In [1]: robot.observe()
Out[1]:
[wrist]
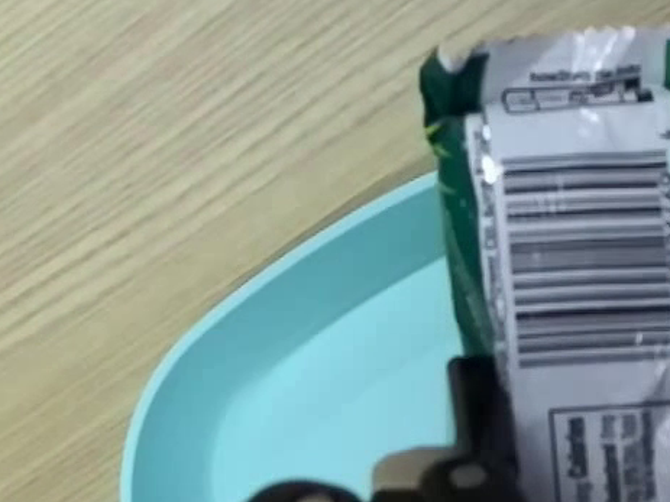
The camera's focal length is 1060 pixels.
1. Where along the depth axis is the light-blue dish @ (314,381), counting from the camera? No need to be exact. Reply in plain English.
315 millimetres from the camera.
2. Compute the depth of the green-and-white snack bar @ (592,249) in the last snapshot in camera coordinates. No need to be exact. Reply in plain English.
About 157 millimetres.
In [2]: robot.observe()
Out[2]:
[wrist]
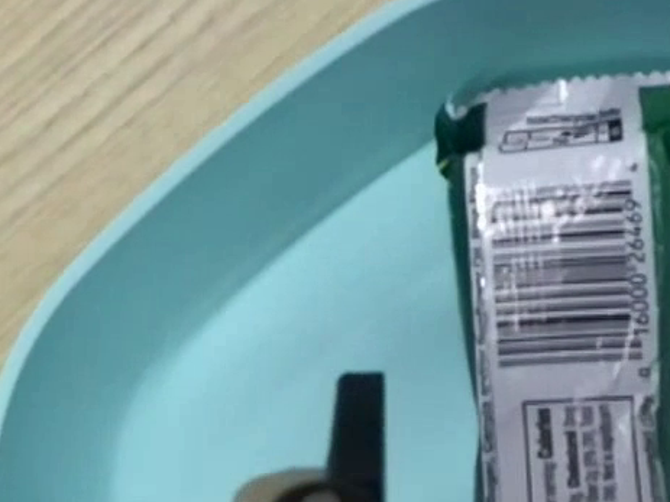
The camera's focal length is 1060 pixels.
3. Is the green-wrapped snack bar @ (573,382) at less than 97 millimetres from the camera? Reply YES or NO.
NO
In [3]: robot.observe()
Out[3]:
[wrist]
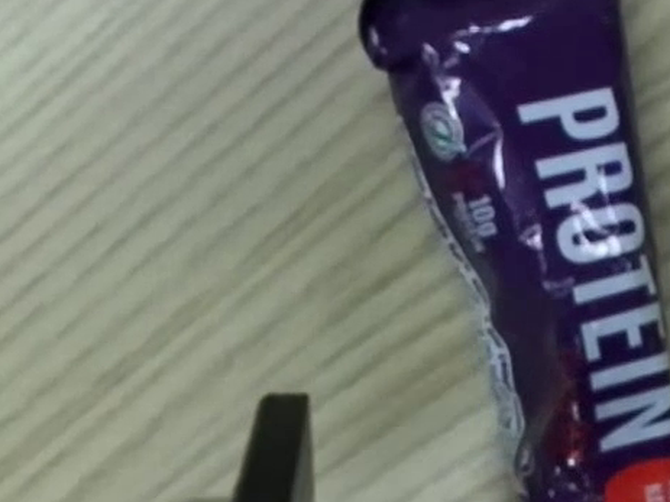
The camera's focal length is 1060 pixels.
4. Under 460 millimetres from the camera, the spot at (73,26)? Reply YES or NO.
YES
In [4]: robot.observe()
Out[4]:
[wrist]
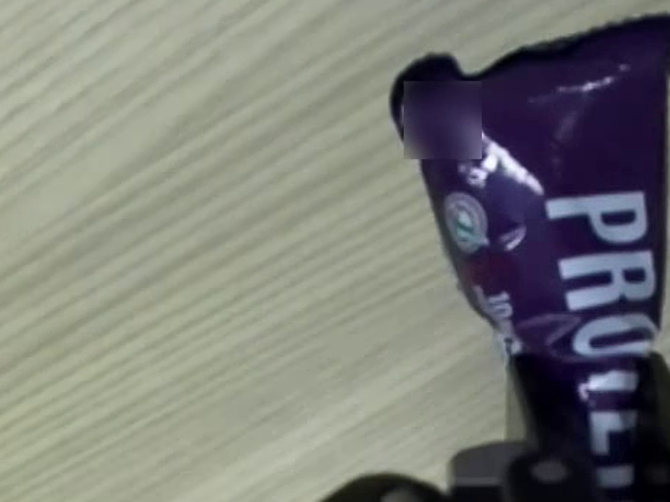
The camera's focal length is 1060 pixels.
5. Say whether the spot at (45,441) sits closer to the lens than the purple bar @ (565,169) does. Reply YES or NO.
NO
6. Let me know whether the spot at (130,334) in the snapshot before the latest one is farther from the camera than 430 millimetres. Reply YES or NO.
NO
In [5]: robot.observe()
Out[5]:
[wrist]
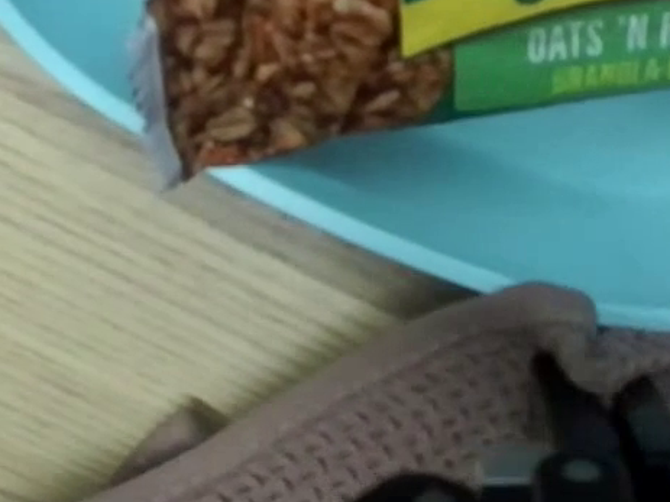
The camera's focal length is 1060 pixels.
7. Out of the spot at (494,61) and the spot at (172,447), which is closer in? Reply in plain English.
The spot at (494,61) is nearer.
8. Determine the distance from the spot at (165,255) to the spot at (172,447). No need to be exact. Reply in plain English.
I get 39 millimetres.
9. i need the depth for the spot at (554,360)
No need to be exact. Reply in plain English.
About 160 millimetres.
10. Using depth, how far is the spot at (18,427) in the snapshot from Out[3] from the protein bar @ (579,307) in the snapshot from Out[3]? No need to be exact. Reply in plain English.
I'd say 108 millimetres.
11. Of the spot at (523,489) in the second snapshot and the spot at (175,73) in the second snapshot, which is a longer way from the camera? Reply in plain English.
That would be the spot at (175,73) in the second snapshot.
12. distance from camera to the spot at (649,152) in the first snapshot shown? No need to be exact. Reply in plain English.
Maybe 158 millimetres.
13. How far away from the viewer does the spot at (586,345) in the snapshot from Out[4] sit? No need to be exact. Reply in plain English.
Looks like 155 millimetres.
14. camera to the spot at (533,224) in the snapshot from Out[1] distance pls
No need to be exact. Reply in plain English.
Estimated at 158 millimetres.
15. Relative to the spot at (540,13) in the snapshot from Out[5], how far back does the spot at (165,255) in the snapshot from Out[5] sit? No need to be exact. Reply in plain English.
By about 66 millimetres.
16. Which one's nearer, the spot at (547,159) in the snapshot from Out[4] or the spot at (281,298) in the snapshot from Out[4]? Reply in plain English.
The spot at (547,159) in the snapshot from Out[4] is in front.
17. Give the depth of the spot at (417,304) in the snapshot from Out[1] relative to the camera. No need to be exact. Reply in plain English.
Roughly 306 millimetres.
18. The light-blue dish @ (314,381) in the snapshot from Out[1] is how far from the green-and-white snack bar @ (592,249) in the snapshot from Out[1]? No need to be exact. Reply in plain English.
Somewhere around 169 millimetres.
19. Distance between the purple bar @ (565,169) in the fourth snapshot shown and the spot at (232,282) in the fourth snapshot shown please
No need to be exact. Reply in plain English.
I'd say 149 millimetres.
